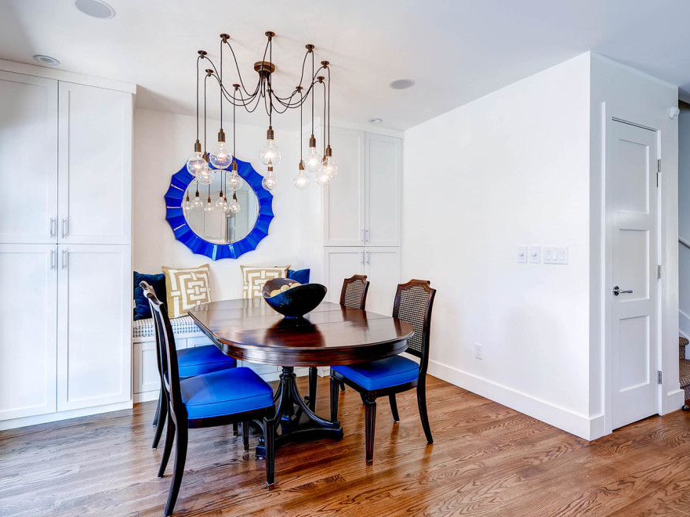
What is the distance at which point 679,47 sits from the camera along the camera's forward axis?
244 cm

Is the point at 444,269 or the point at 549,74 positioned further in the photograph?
the point at 444,269

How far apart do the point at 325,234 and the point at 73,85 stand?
229cm

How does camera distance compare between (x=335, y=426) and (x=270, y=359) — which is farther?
(x=335, y=426)

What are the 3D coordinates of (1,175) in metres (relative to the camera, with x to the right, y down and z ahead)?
(-2.27, -0.55, 2.52)

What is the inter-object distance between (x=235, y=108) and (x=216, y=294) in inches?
69.2

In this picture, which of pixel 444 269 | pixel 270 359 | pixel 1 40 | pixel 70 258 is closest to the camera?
pixel 270 359

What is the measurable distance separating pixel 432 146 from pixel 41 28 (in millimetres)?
3073

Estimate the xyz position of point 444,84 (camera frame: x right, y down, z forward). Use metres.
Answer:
(0.76, -1.33, 3.01)

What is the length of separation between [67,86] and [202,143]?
3.97 feet

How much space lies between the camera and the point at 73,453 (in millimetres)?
2260

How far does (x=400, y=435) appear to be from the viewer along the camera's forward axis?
2.53 m

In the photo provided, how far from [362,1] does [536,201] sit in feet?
5.88

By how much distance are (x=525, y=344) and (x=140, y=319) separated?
3014 millimetres

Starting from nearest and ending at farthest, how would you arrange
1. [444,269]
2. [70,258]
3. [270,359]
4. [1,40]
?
1. [270,359]
2. [1,40]
3. [70,258]
4. [444,269]

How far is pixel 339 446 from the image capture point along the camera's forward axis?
7.80 feet

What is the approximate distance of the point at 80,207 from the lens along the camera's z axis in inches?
109

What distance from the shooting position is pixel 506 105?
10.0ft

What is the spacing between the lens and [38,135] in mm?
2631

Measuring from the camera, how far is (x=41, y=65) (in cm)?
262

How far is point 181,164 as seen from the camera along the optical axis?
3.69 meters

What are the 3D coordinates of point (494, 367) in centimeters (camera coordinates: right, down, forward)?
(120, 88, 319)

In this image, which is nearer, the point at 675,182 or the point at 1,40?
the point at 1,40
